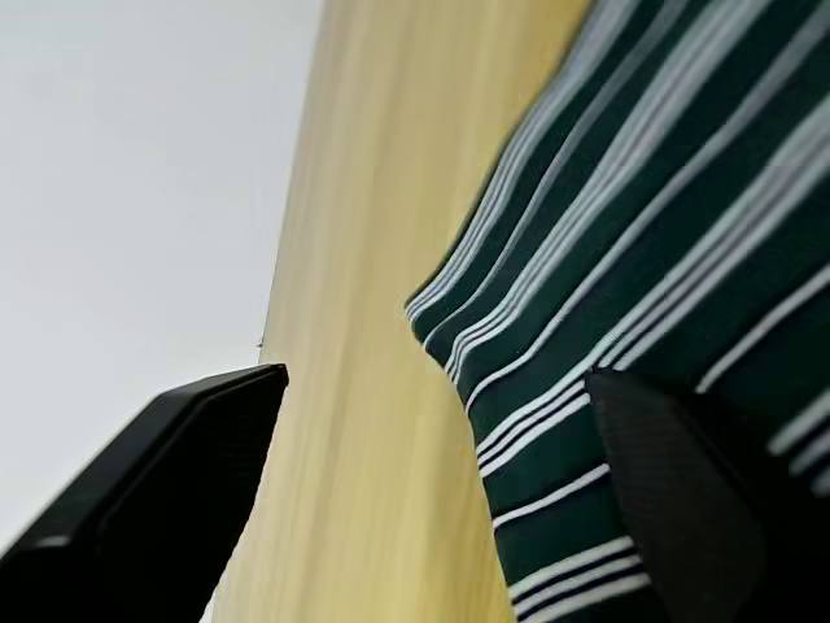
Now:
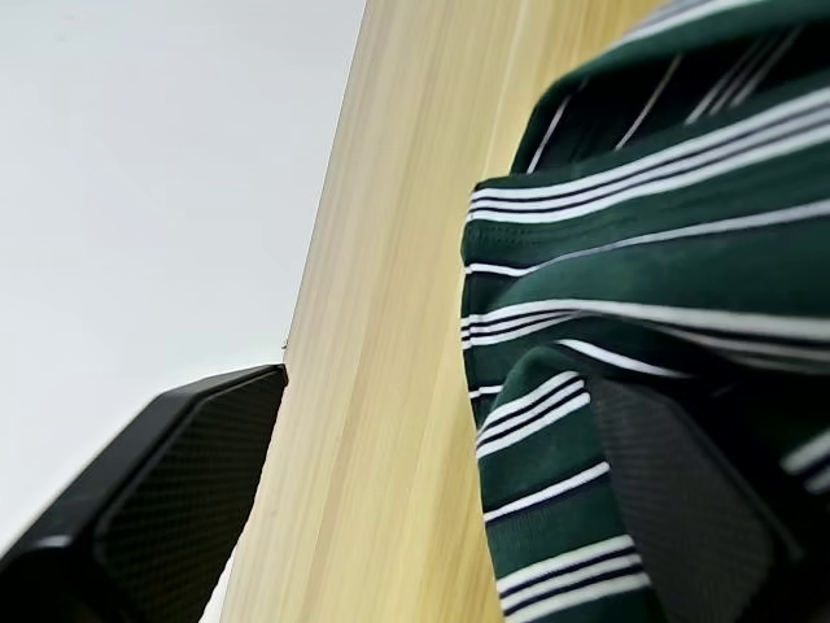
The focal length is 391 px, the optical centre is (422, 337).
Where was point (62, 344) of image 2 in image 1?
[63, 345]
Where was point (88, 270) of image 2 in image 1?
[87, 269]
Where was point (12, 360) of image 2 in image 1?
[13, 362]
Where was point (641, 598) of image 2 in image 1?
on the gripper
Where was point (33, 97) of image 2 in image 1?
[24, 96]
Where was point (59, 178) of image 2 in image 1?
[53, 177]
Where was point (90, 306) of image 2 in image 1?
[90, 306]
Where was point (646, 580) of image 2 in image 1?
on the gripper
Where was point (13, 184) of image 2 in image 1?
[7, 185]
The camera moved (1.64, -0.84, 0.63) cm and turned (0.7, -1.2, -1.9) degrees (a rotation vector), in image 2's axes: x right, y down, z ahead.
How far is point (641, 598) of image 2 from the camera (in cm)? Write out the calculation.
Same point in image 1: it moves with the camera, so can't triangulate
Depth by eye ≈ 8.3 cm
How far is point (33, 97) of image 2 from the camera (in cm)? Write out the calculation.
Same point in image 1: (24, 96)
Lens distortion: too large to triangulate
Depth by eye ≈ 51.1 cm
